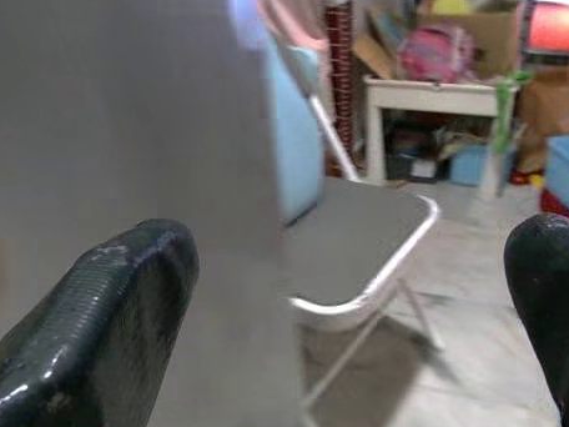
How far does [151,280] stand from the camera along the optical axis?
80 millimetres

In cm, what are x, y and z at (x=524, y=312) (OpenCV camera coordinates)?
(4.4, 1.8, 8.9)

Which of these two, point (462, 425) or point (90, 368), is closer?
point (90, 368)

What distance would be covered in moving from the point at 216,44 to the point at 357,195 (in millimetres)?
676

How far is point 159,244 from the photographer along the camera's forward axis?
84 millimetres

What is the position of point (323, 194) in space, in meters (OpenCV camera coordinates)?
(0.076, -0.037, 0.968)

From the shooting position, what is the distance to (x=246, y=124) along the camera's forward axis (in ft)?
1.139

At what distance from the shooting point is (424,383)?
1.040 m

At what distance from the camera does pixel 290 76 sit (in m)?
0.902

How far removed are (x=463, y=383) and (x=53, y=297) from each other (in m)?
1.097

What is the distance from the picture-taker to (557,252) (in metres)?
0.080

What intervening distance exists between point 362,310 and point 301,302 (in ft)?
0.293

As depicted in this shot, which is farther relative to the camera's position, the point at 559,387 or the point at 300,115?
the point at 300,115

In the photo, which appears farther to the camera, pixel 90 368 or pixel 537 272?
pixel 537 272

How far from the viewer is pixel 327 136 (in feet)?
3.296

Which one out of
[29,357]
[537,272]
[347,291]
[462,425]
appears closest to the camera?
[29,357]

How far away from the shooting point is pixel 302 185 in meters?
0.880

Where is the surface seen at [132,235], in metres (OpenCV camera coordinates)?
(-0.025, 0.004, 0.085)

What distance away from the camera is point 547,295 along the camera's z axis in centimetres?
8.1

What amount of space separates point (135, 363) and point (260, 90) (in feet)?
0.992

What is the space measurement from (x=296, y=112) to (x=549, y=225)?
811mm

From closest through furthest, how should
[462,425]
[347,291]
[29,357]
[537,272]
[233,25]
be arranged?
[29,357]
[537,272]
[233,25]
[347,291]
[462,425]

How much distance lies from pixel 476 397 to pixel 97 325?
107.9 cm
